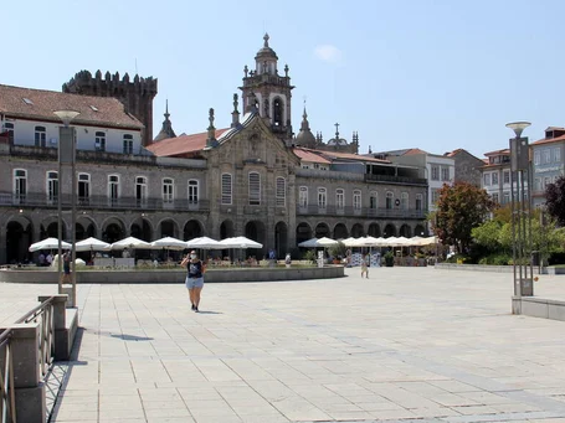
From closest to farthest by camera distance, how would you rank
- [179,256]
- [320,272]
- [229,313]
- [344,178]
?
[229,313], [320,272], [179,256], [344,178]

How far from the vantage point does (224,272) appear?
34248 mm

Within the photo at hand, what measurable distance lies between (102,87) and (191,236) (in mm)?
20930

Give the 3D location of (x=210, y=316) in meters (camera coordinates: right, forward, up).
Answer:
(-1.63, 18.33, -2.38)

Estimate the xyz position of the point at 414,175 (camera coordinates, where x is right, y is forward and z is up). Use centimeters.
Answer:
(1283, 7913, 351)

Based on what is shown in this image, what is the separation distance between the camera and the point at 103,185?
55.7m

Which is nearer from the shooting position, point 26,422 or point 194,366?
point 26,422

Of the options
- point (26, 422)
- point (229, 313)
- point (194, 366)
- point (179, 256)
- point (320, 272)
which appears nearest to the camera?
point (26, 422)

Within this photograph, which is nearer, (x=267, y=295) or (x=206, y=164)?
(x=267, y=295)

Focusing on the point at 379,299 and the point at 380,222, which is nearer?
the point at 379,299

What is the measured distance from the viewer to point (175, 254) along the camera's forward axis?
57807 mm

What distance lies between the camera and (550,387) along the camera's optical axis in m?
9.45

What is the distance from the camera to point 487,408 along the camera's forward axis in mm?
8322

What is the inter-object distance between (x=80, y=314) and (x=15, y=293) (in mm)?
8062

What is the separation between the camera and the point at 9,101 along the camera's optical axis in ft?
175

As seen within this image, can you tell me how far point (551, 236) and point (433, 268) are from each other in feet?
33.2

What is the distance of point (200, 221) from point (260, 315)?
42.1 m

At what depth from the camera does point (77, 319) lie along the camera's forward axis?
52.5 feet

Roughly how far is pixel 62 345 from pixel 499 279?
28.7 m

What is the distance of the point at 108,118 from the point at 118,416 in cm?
5131

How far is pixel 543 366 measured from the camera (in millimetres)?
10995

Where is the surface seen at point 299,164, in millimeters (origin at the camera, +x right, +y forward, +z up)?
(1435, 67001, 3895)

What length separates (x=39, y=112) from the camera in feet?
176
